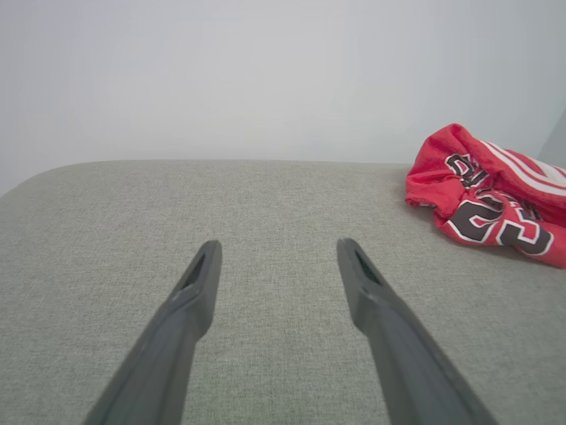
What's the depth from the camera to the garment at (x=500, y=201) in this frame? About 26.7 centimeters from the camera.
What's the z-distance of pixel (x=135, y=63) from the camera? Approximately 49.0 centimeters.
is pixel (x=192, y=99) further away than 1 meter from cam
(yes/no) No.
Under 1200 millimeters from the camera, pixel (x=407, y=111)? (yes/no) Yes.
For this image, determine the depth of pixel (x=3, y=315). I'd estimate 21.1 centimeters.
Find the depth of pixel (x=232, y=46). About 48.4 centimeters.
